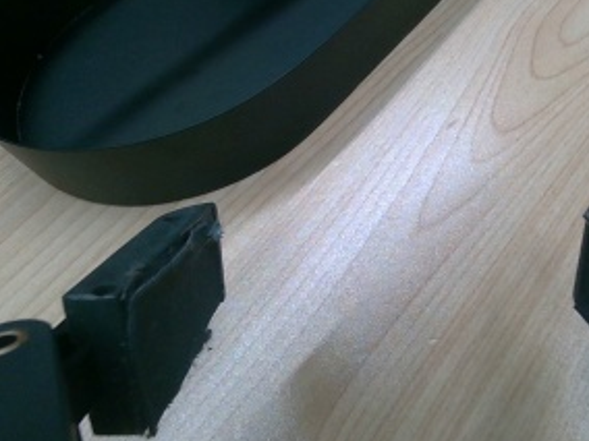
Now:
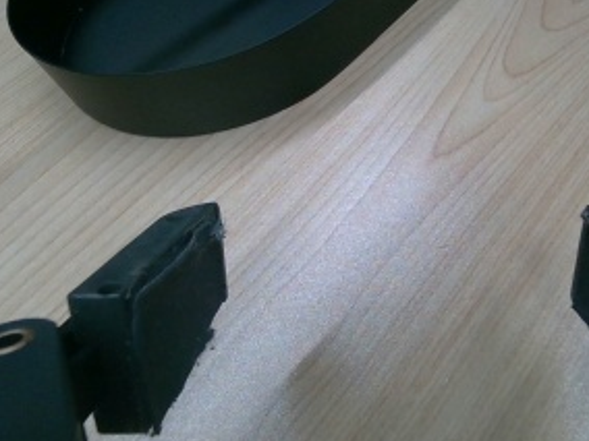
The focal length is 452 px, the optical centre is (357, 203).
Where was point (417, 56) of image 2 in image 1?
[399, 110]
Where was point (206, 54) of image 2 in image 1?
[172, 109]
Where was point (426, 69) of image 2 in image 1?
[408, 124]
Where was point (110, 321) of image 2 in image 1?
on the gripper
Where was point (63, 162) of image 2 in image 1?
[15, 235]
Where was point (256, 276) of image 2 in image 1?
[223, 374]
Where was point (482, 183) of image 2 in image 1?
[471, 260]
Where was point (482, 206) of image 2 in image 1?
[471, 288]
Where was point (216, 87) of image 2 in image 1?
[178, 158]
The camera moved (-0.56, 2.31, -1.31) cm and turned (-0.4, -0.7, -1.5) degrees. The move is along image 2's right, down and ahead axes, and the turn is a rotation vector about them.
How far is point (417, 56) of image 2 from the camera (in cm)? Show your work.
Match in image 1: (399, 110)
Lens distortion: small
Corrected for the turn = (399, 110) rotated by (0.4, 0.7, 1.5) degrees = (407, 108)
Shift in y = 108 − 56 = 52 px
Pixels from centre = 108 − 203 = -95 px
Depth = (focal length × move down − pixels from centre × move ahead) / shift = (452 × 2.31 − (-95) × (-1.31)) / 52 = (1044.12 − 124.45) / 52 = 919.67 / 52 = 17.7 cm
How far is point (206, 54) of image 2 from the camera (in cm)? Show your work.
Match in image 1: (172, 109)
Lens distortion: small
Corrected for the turn = (172, 109) rotated by (0.4, 0.7, 1.5) degrees = (181, 101)
Shift in y = 101 − 54 = 47 px
Pixels from centre = 101 − 203 = -102 px
Depth = (focal length × move down − pixels from centre × move ahead) / shift = (452 × 2.31 − (-102) × (-1.31)) / 47 = (1044.12 − 133.62) / 47 = 910.5 / 47 = 19.4 cm
